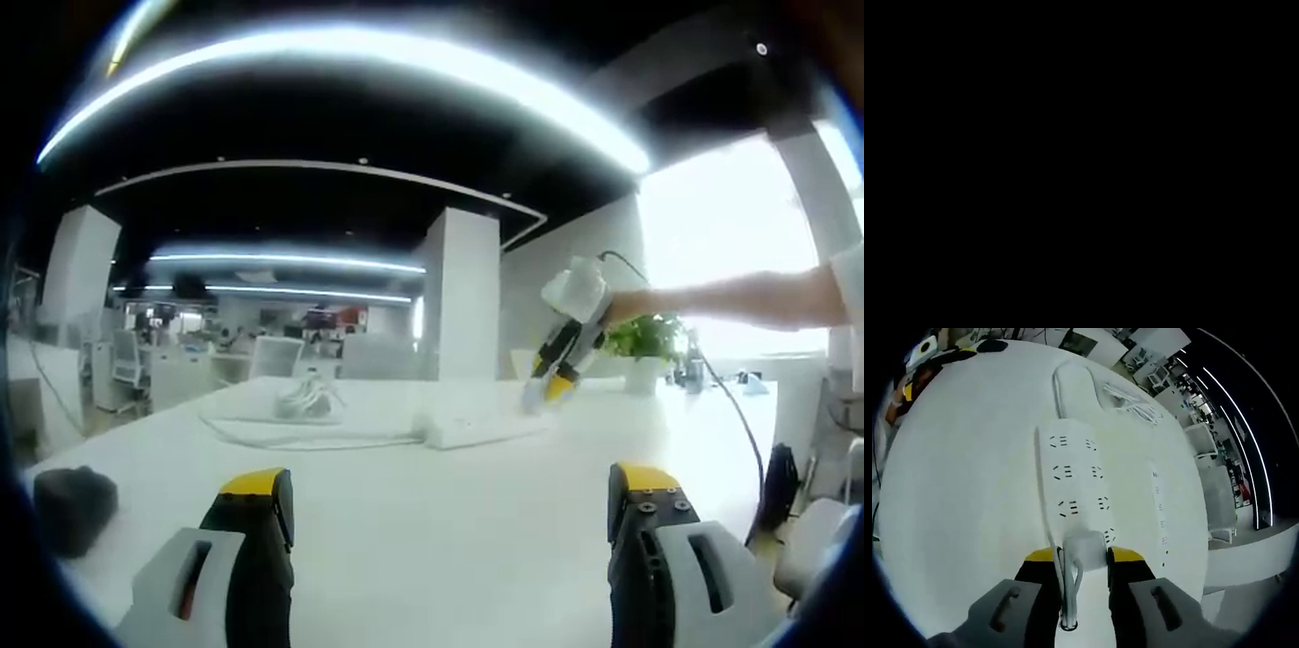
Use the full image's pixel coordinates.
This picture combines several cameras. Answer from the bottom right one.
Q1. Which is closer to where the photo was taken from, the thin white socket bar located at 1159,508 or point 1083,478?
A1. point 1083,478

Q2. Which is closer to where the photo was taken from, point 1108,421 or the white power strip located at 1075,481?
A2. white power strip located at 1075,481

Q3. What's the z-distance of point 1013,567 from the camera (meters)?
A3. 0.139

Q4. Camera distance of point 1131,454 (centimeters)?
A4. 30.8

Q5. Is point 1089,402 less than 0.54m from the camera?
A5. Yes.

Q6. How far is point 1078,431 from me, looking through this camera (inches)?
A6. 8.1

